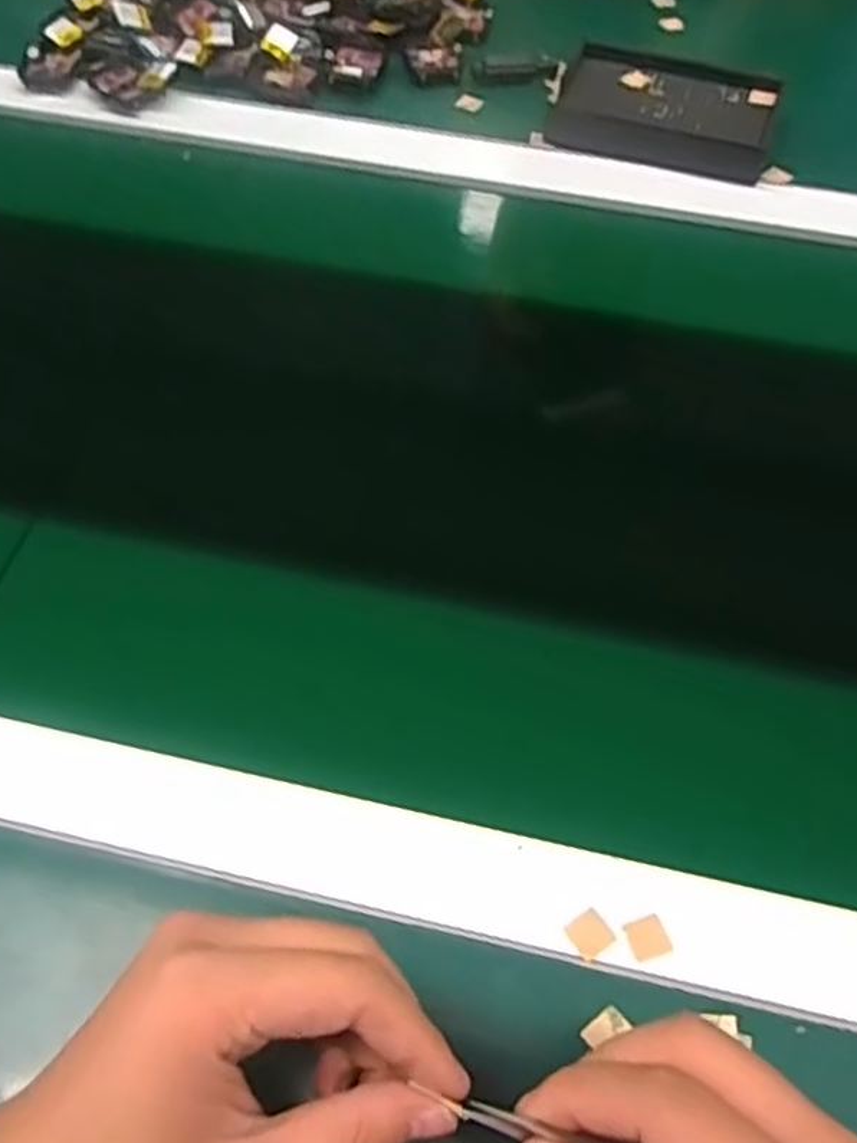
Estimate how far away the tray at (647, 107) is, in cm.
57.9
